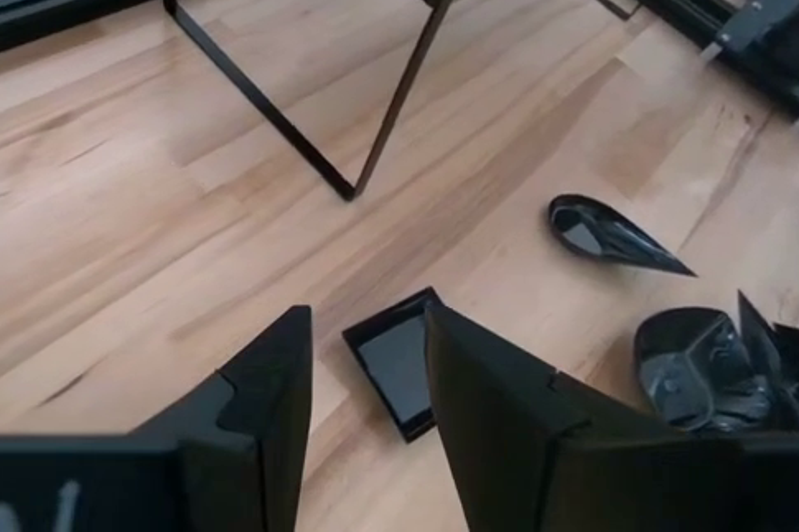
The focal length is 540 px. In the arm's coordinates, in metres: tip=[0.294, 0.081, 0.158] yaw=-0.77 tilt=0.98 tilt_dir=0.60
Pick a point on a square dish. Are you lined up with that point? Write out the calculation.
Square dish: pixel (401, 363)
Going straight down, the gripper lands at: (249, 482)
Offset right in the image ≈ 0.074 m
Offset up in the image ≈ 0.059 m
Image right, in the arm's axes = (cos(yaw), sin(yaw)) = (cos(-0.77), sin(-0.77)) = (0.718, -0.696)
Image up, in the arm's axes = (-sin(yaw), cos(yaw)) = (0.696, 0.718)
Move = offset right × image right + offset up × image up = 0.074 × (0.718, -0.696) + 0.059 × (0.696, 0.718) = (0.094, -0.009) m
Goal = tip + move = (0.294, 0.081) + (0.094, -0.009) = (0.388, 0.072) m
Distance to move = √(0.094² + (-0.009)²) = 0.094 m
Lined up (within 0.02 m)? 0.094 ≥ 0.02, so no
